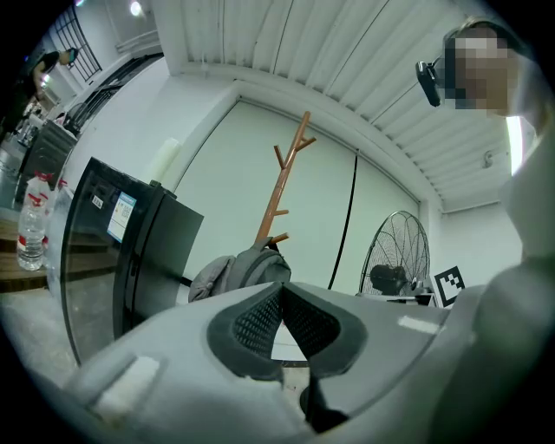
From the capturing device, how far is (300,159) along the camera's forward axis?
134.2 centimetres

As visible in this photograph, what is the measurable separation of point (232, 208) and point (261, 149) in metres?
0.694

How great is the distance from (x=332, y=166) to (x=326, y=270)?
116.5 cm

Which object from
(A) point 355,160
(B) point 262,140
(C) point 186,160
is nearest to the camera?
(C) point 186,160

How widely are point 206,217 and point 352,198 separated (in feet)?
5.088

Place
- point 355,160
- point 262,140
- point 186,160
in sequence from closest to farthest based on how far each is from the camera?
1. point 186,160
2. point 262,140
3. point 355,160

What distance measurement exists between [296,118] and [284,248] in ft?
5.194

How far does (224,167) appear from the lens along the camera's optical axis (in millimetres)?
1161

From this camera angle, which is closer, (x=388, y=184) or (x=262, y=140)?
(x=262, y=140)

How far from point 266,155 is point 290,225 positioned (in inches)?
29.98

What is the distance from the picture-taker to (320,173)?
1361 millimetres

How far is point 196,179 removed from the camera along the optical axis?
1.088m

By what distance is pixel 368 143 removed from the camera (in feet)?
4.630

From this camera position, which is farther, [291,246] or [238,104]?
[238,104]

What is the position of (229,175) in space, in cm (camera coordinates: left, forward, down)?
(45.8, 116.0, -41.3)

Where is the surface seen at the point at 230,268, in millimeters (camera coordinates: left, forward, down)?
(115, 296, 119)

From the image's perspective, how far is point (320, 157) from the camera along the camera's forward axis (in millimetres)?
1404

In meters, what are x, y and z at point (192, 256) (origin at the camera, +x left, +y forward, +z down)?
(0.727, 0.985, 0.317)

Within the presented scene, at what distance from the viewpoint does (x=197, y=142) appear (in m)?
1.076

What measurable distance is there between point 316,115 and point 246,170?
1.136m

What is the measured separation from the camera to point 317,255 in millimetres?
1197

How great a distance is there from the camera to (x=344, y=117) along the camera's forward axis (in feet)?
4.282

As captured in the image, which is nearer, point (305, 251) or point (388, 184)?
point (305, 251)
